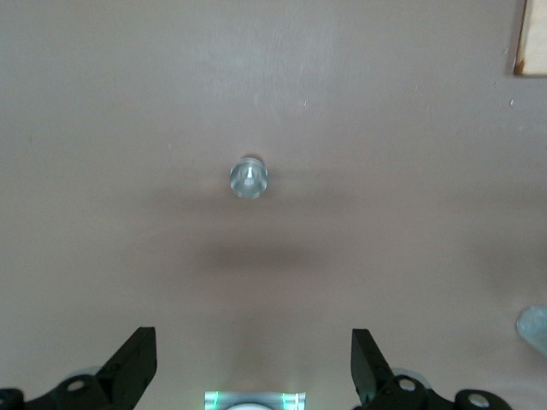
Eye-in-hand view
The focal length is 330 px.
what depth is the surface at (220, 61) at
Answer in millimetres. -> 482 millimetres.
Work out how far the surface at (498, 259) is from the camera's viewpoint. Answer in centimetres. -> 58.5 centimetres.
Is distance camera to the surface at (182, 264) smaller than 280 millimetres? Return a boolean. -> False
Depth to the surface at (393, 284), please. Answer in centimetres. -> 59.0 centimetres.
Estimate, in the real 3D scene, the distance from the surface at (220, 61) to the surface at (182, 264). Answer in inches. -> 13.0 inches.
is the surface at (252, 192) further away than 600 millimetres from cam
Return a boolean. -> False
